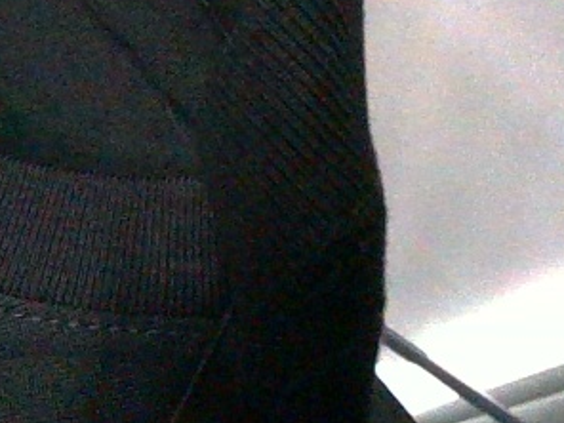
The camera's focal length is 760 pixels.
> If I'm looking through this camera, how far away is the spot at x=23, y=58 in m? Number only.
0.104
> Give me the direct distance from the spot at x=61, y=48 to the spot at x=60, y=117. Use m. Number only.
0.009
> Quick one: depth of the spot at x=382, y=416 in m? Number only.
0.075
